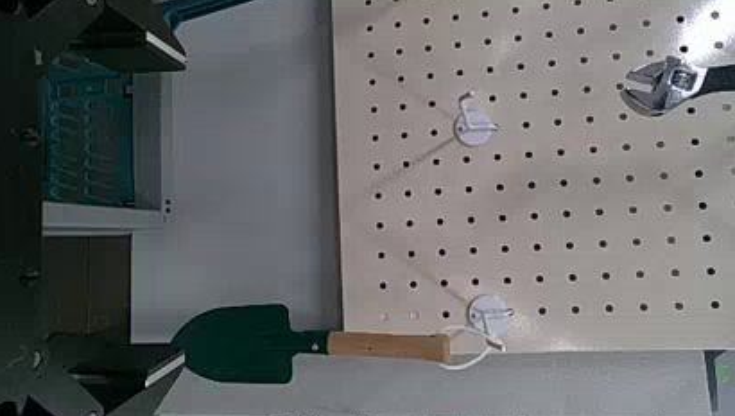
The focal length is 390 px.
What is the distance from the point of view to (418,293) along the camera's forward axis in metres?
0.367

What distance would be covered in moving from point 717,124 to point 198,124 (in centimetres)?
52.5

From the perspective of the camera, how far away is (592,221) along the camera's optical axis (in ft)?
1.151

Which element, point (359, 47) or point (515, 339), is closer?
point (515, 339)

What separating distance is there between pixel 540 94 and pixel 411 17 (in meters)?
0.151

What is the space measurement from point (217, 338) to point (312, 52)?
31.5 centimetres

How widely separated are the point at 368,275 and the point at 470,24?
269 millimetres

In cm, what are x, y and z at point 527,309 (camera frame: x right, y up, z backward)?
(14.7, -9.3, -35.2)

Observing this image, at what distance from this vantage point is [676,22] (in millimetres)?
355

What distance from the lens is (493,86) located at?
375 mm

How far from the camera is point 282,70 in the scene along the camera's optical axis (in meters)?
0.444

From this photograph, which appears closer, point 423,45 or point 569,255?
point 569,255

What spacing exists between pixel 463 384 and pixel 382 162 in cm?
23.7

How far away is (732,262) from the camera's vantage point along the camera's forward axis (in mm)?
331

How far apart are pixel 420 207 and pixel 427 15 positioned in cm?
19.6

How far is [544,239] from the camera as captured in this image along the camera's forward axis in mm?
356

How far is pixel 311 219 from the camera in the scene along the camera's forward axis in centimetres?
42.4

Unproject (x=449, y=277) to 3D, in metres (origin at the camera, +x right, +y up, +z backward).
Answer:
(0.077, -0.065, -0.365)

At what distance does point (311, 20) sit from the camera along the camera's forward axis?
44.4cm

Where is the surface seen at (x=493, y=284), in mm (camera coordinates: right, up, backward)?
(117, -71, -358)

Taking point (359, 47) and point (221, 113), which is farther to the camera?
point (221, 113)
